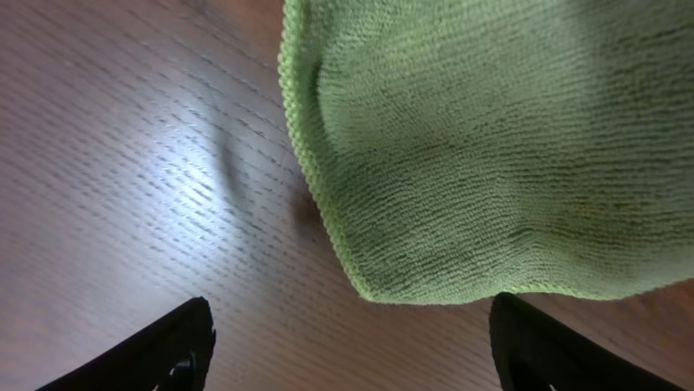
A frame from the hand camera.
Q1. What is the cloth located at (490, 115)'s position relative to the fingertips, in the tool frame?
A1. right: 44 millimeters, up: 49 millimeters, forward: 33 millimeters

